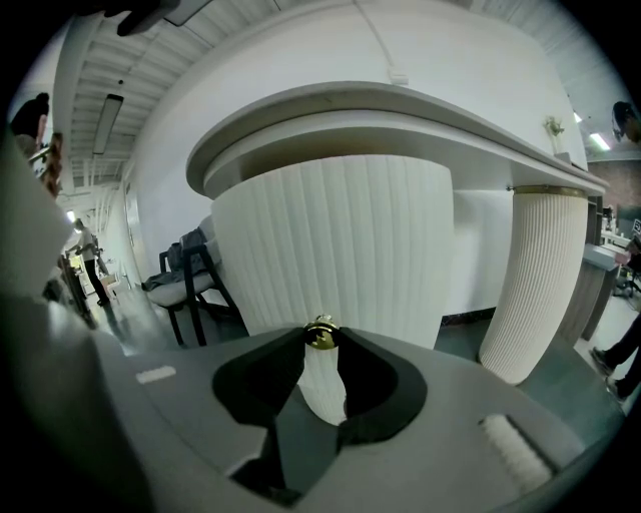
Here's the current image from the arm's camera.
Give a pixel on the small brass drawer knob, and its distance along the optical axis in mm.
x=322, y=333, 97 mm
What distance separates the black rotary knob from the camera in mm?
I don't see a black rotary knob.
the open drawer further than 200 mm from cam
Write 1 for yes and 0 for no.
The camera can't see the open drawer from here.
